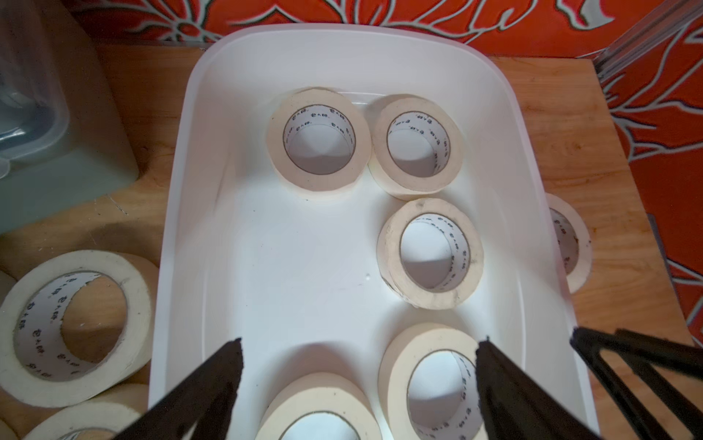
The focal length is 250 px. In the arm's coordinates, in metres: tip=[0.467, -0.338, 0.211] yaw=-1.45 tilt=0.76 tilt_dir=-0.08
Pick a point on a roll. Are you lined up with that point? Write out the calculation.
Roll: at (320, 393)
Going straight down, the gripper lands at: (324, 310)
Error right in the image: about -0.004 m
Error up in the image: about -0.062 m
Image right, in the arm's axes = (cos(yaw), sin(yaw)) = (cos(-1.45), sin(-1.45)) = (0.121, -0.993)
Image up, in the arm's axes = (-sin(yaw), cos(yaw)) = (0.993, 0.121)
Move = error right * image right + error up * image up = -0.004 * (0.121, -0.993) + (-0.062) * (0.993, 0.121) = (-0.062, -0.004) m
New position = tip + move = (0.467, -0.338) + (-0.062, -0.004) = (0.405, -0.342) m
Length of the move = sqrt((-0.062)^2 + (-0.004)^2) = 0.062 m
Lined up (within 0.02 m)? 0.062 >= 0.02, so no
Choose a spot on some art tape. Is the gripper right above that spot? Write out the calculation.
Art tape: at (430, 211)
Going straight down, the gripper lands at: (324, 310)
Error right in the image: about 0.113 m
Error up in the image: about 0.099 m
Image right, in the arm's axes = (cos(yaw), sin(yaw)) = (cos(-1.45), sin(-1.45)) = (0.121, -0.993)
Image up, in the arm's axes = (-sin(yaw), cos(yaw)) = (0.993, 0.121)
Move = error right * image right + error up * image up = 0.113 * (0.121, -0.993) + 0.099 * (0.993, 0.121) = (0.112, -0.100) m
New position = tip + move = (0.467, -0.338) + (0.112, -0.100) = (0.579, -0.438) m
Length of the move = sqrt(0.112^2 + (-0.100)^2) = 0.150 m
Lined up (within 0.02 m)? 0.150 >= 0.02, so no
